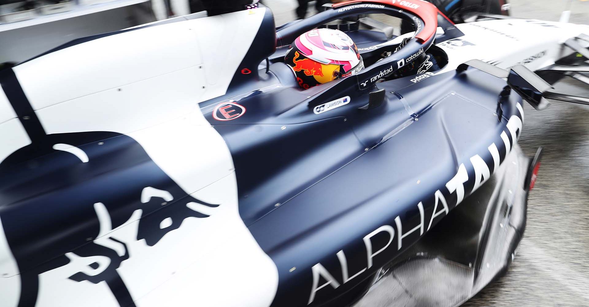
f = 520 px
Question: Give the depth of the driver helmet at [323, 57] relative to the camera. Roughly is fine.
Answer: Approximately 76in.

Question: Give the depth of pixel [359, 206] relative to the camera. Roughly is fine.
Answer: Approximately 67in.

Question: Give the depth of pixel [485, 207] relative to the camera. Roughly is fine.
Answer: Approximately 77in.

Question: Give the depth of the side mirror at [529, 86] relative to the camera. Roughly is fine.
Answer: Approximately 79in.

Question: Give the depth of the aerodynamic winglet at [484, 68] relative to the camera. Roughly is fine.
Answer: Approximately 86in.

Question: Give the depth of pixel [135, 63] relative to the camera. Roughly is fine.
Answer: Approximately 62in.

